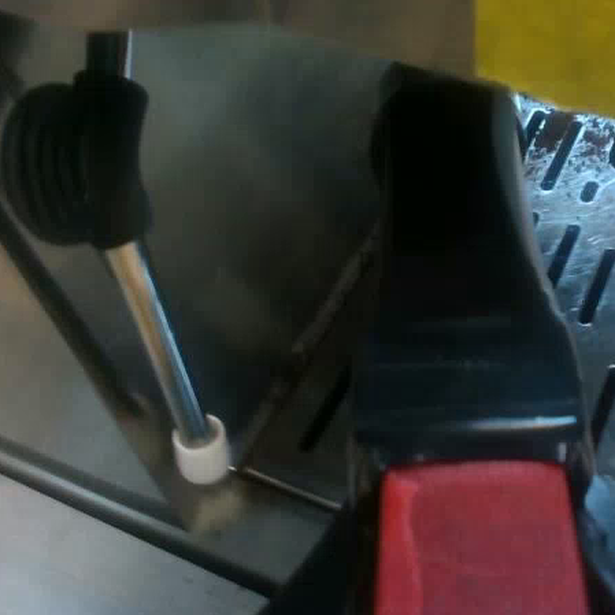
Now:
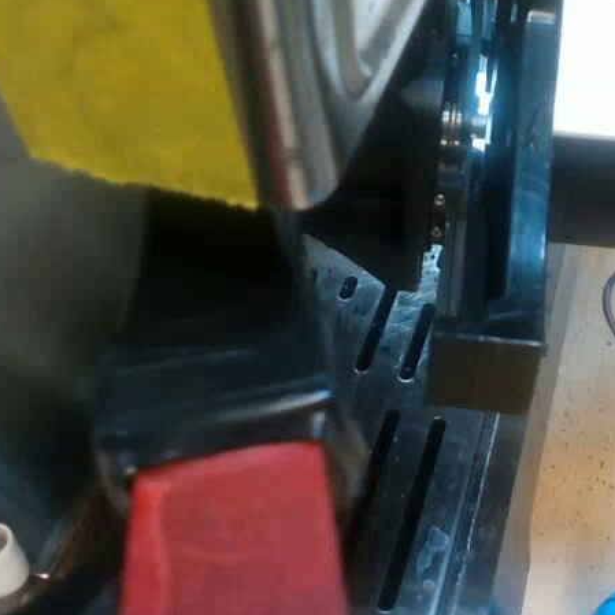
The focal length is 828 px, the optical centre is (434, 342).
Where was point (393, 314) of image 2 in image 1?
[572, 257]
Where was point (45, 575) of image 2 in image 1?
[235, 468]
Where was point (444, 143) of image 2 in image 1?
out of view
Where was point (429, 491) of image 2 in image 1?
[602, 439]
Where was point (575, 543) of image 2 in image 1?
out of view
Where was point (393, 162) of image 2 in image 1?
out of view
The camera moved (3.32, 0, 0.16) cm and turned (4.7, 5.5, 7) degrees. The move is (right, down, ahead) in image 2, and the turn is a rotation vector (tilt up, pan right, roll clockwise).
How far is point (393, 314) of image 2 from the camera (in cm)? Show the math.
In image 1: (572, 257)
Lens distortion: small
Without the rotation = (572, 257) rotated by (-4.7, -5.5, -7) degrees = (484, 315)
Shift in x = 484 - 393 = 91 px
Pixels from centre = 484 - 434 = 50 px
Depth = (focal length × move right - pixels from centre × move ahead) / shift = (828 × 3.32 - 50 × 0.16) / 91 = (2748.96 - 8) / 91 = 2740.96 / 91 = 30.1 cm
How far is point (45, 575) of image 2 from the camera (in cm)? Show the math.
In image 1: (235, 468)
Lens distortion: small
Without the rotation = (235, 468) rotated by (-4.7, -5.5, -7) degrees = (167, 573)
Shift in x = 167 - 45 = 122 px
Pixels from centre = 167 - 434 = -267 px
Depth = (focal length × move right - pixels from centre × move ahead) / shift = (828 × 3.32 - (-267) × 0.16) / 122 = (2748.96 - (-42.72)) / 122 = 2791.68 / 122 = 22.9 cm
